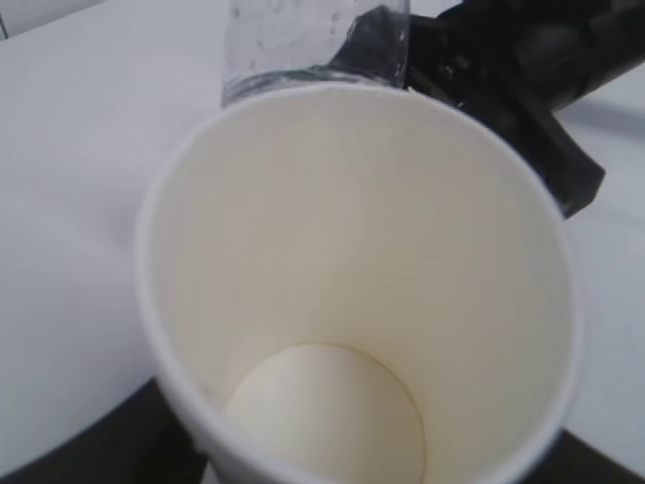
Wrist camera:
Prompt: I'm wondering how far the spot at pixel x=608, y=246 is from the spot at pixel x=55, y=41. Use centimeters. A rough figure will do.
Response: 44 centimeters.

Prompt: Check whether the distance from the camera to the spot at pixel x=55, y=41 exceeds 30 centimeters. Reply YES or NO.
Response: YES.

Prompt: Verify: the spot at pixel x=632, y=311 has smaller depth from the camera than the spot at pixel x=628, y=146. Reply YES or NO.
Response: YES.

